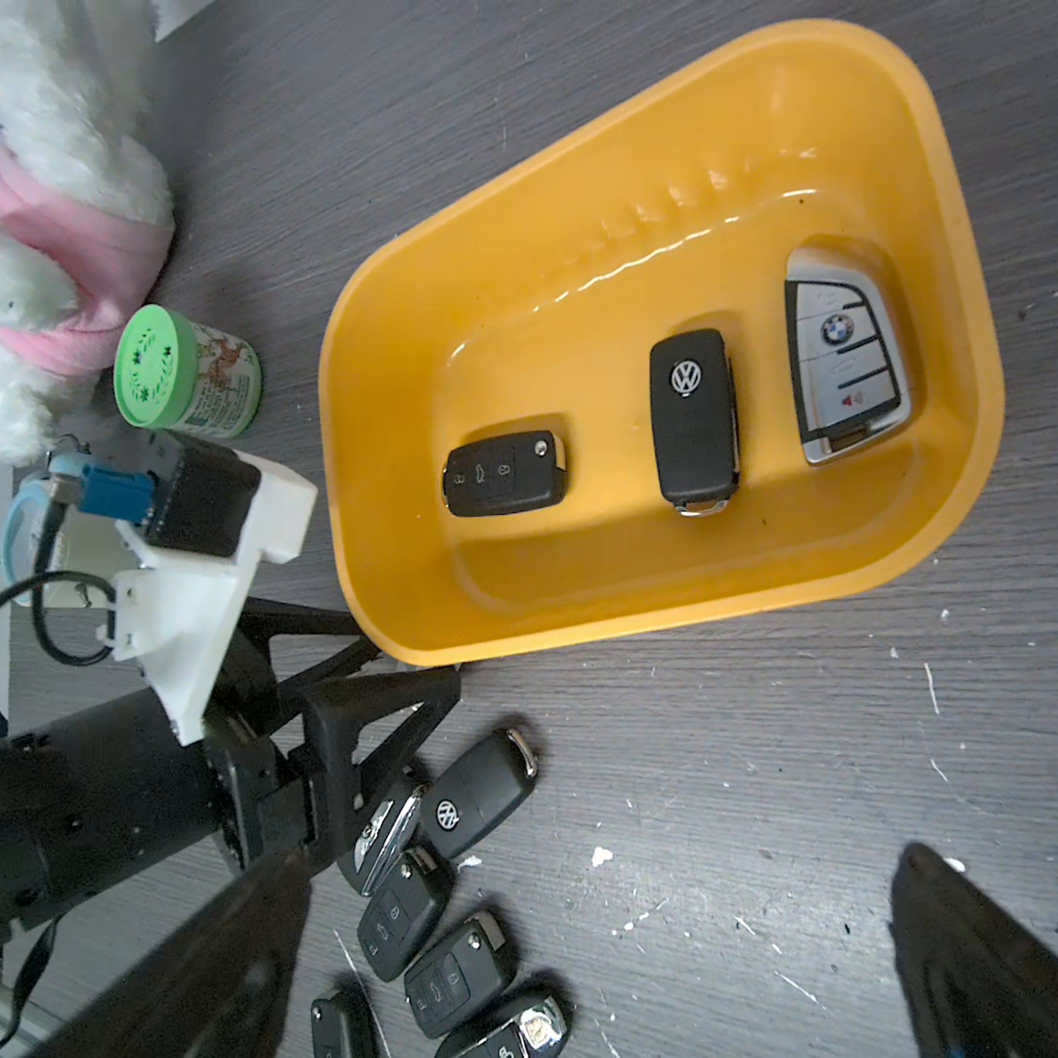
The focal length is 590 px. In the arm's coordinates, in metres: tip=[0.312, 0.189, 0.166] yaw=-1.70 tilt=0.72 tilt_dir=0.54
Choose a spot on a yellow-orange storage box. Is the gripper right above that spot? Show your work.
Yellow-orange storage box: pixel (710, 227)
Spot straight below the gripper: (808, 702)
Error right in the picture ≈ -0.034 m
Error up in the picture ≈ 0.180 m
Picture right, in the arm's axes = (cos(yaw), sin(yaw)) = (cos(-1.70), sin(-1.70)) = (-0.129, -0.992)
Picture up, in the arm's axes = (-sin(yaw), cos(yaw)) = (0.992, -0.129)
Move = error right · picture right + error up · picture up = -0.034 · (-0.129, -0.992) + 0.180 · (0.992, -0.129) = (0.183, 0.011) m
Goal = tip + move = (0.312, 0.189) + (0.183, 0.011) = (0.495, 0.200) m
Length of the move = √(0.183² + 0.011²) = 0.183 m
Lined up (within 0.02 m)? 0.183 ≥ 0.02, so no
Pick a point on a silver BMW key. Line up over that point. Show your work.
Silver BMW key: pixel (851, 368)
Spot straight below the gripper: (808, 702)
Error right in the picture ≈ 0.019 m
Error up in the picture ≈ 0.114 m
Picture right, in the arm's axes = (cos(yaw), sin(yaw)) = (cos(-1.70), sin(-1.70)) = (-0.129, -0.992)
Picture up, in the arm's axes = (-sin(yaw), cos(yaw)) = (0.992, -0.129)
Move = error right · picture right + error up · picture up = 0.019 · (-0.129, -0.992) + 0.114 · (0.992, -0.129) = (0.111, -0.034) m
Goal = tip + move = (0.312, 0.189) + (0.111, -0.034) = (0.423, 0.155) m
Length of the move = √(0.111² + (-0.034)²) = 0.116 m
Lined up before the move (within 0.02 m)? 0.116 ≥ 0.02, so no
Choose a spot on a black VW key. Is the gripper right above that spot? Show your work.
Black VW key: pixel (696, 416)
Spot straight below the gripper: (808, 702)
Error right in the picture ≈ -0.038 m
Error up in the picture ≈ 0.104 m
Picture right, in the arm's axes = (cos(yaw), sin(yaw)) = (cos(-1.70), sin(-1.70)) = (-0.129, -0.992)
Picture up, in the arm's axes = (-sin(yaw), cos(yaw)) = (0.992, -0.129)
Move = error right · picture right + error up · picture up = -0.038 · (-0.129, -0.992) + 0.104 · (0.992, -0.129) = (0.108, 0.024) m
Goal = tip + move = (0.312, 0.189) + (0.108, 0.024) = (0.420, 0.213) m
Length of the move = √(0.108² + 0.024²) = 0.111 m
Lined up (within 0.02 m)? 0.111 ≥ 0.02, so no
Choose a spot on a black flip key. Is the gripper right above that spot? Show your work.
Black flip key: pixel (507, 472)
Spot straight below the gripper: (808, 702)
Error right in the picture ≈ -0.127 m
Error up in the picture ≈ 0.088 m
Picture right, in the arm's axes = (cos(yaw), sin(yaw)) = (cos(-1.70), sin(-1.70)) = (-0.129, -0.992)
Picture up, in the arm's axes = (-sin(yaw), cos(yaw)) = (0.992, -0.129)
Move = error right · picture right + error up · picture up = -0.127 · (-0.129, -0.992) + 0.088 · (0.992, -0.129) = (0.104, 0.115) m
Goal = tip + move = (0.312, 0.189) + (0.104, 0.115) = (0.416, 0.304) m
Length of the move = √(0.104² + 0.115²) = 0.155 m
Lined up (within 0.02 m)? 0.155 ≥ 0.02, so no
